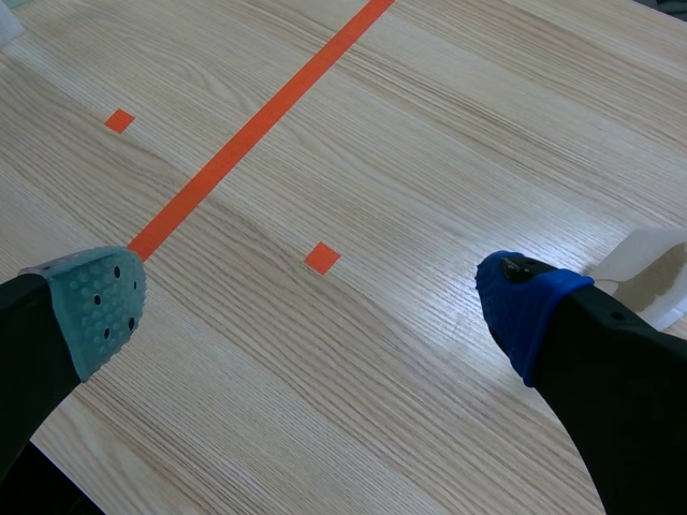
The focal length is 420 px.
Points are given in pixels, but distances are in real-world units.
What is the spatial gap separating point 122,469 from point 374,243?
225 mm

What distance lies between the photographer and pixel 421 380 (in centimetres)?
28.5

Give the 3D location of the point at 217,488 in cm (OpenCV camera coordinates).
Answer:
(-8.3, 14.6, 25.9)

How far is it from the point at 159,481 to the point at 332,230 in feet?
0.667

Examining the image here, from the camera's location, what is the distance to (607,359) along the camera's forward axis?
0.073 metres

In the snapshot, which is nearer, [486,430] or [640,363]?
[640,363]

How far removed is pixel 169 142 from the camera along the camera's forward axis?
1.154ft

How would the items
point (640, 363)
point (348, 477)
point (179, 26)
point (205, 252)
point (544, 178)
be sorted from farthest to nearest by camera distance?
point (179, 26) → point (544, 178) → point (205, 252) → point (348, 477) → point (640, 363)

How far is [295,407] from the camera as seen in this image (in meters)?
0.278

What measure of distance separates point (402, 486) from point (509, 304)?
0.692 ft

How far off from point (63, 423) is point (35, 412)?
240mm

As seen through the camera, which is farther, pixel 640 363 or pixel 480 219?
pixel 480 219

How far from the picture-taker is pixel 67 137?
352mm

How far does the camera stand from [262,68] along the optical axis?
38.1cm

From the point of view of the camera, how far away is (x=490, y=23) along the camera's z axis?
0.403 meters

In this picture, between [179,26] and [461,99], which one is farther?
[179,26]

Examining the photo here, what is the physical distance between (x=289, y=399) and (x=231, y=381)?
41 millimetres

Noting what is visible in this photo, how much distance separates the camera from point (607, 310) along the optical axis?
7.7cm

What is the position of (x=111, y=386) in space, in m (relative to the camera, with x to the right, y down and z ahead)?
(-0.162, 0.089, 0.281)

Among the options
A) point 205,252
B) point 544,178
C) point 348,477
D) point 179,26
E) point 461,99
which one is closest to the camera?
point 348,477

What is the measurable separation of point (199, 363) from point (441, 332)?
6.68 inches

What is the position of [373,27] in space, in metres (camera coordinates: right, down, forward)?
(0.022, -0.219, 0.400)

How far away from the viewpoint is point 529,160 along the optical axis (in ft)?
1.142
